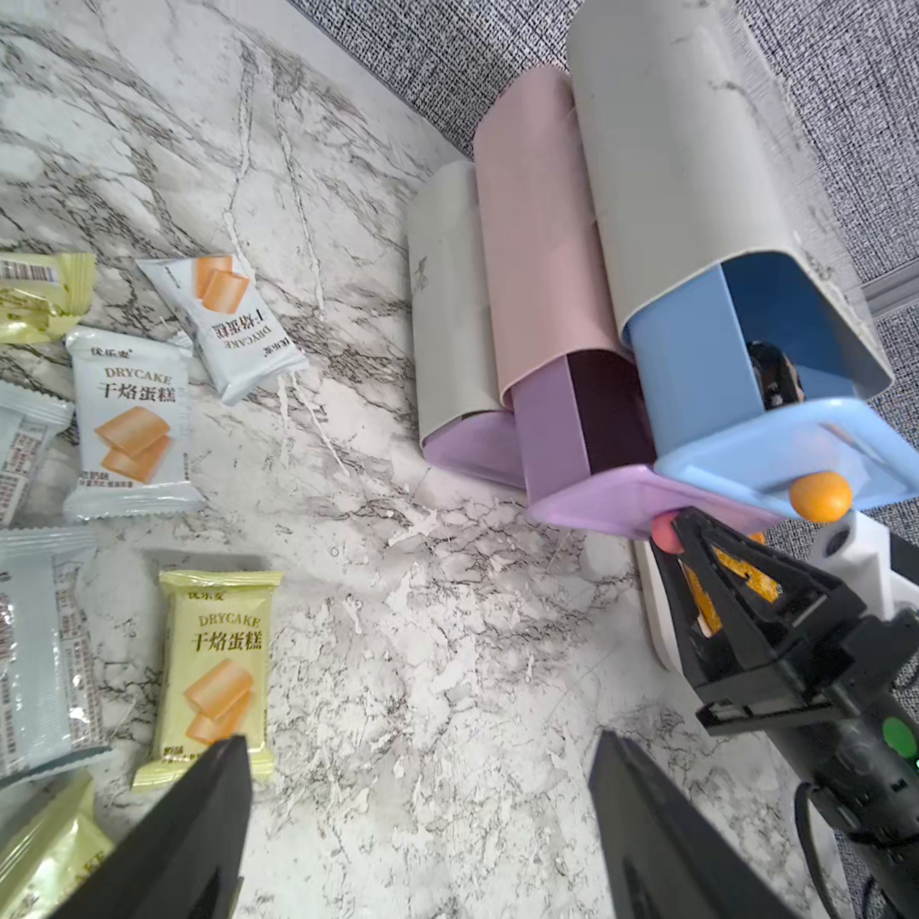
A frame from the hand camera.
<question>With the yellow-green packet at (57,850) as the destination, does the marble at (175,126) travel closer to the camera or farther from the camera?</question>
<answer>closer</answer>
<question>In the frame, are the gripper jaws left or right of the yellow-green packet at (57,850)?</question>
<answer>right</answer>
<question>Hey, can you tell whether the gripper is left or right of the marble at (175,126) in this picture?</question>
<answer>right</answer>
<question>what vertical direction in the picture gets the gripper away from the marble at (175,126), down or up?</question>
<answer>down</answer>
